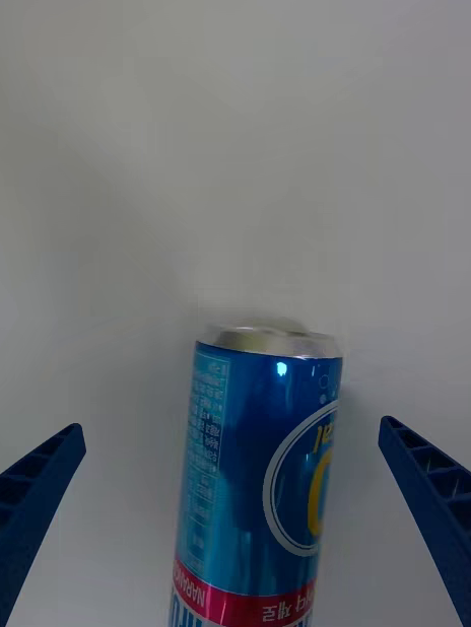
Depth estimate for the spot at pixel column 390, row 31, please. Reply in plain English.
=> The spot at pixel column 390, row 31 sits 170 millimetres from the camera.
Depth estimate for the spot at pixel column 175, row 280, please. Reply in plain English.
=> The spot at pixel column 175, row 280 sits 172 millimetres from the camera.
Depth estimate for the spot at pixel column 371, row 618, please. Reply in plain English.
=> The spot at pixel column 371, row 618 sits 153 millimetres from the camera.
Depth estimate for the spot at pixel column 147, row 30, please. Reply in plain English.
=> The spot at pixel column 147, row 30 sits 174 millimetres from the camera.
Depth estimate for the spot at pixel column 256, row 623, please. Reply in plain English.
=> The spot at pixel column 256, row 623 sits 121 millimetres from the camera.
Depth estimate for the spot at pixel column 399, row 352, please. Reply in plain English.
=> The spot at pixel column 399, row 352 sits 160 millimetres from the camera.
